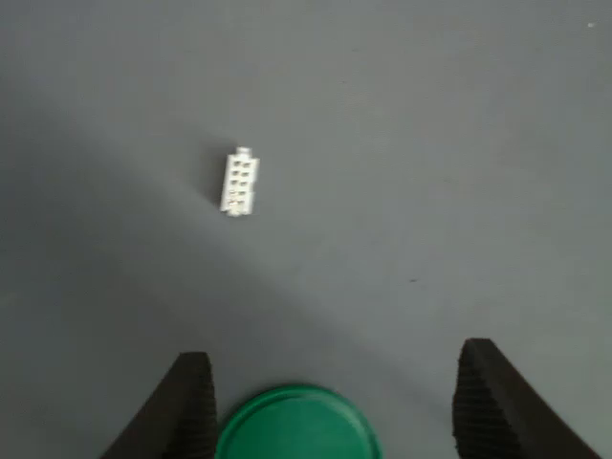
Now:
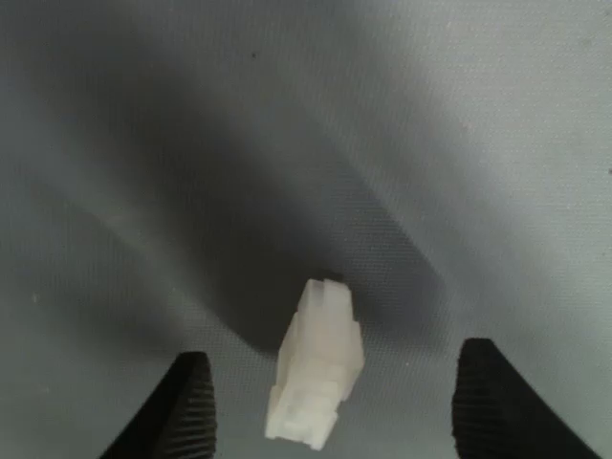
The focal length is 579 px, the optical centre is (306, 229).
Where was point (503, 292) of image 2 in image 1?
[326, 149]
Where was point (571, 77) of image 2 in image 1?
[322, 46]
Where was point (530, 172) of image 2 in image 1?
[319, 89]
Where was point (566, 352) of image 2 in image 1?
[365, 178]
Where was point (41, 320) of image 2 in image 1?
[106, 202]
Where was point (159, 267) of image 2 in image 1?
[164, 161]
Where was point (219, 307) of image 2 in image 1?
[195, 180]
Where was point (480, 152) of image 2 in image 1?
[297, 82]
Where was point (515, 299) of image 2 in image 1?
[333, 153]
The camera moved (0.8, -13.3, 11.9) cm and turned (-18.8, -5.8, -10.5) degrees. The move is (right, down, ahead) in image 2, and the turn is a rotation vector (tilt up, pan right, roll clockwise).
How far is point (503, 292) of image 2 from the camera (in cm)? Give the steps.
Same point in image 1: (326, 149)
Lens distortion: small
Without the rotation = (326, 149) rotated by (18.8, 5.8, 10.5) degrees = (426, -51)
Shift in y = -51 - 292 = -343 px
Pixels from centre = -51 - 229 = -280 px
Depth = (focal length * move down - pixels from centre * move ahead) / shift = (579 * (-13.3) - (-280) * 11.9) / (-343) = (-7700.7 - (-3332)) / (-343) = -4368.7 / (-343) = 12.7 cm
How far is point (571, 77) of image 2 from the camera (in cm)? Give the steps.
Same point in image 1: (322, 46)
Lens distortion: small
Without the rotation = (322, 46) rotated by (18.8, 5.8, 10.5) degrees = (449, -186)
Shift in y = -186 - 77 = -263 px
Pixels from centre = -186 - 229 = -415 px
Depth = (focal length * move down - pixels from centre * move ahead) / shift = (579 * (-13.3) - (-415) * 11.9) / (-263) = (-7700.7 - (-4938.5)) / (-263) = -2762.2 / (-263) = 10.5 cm
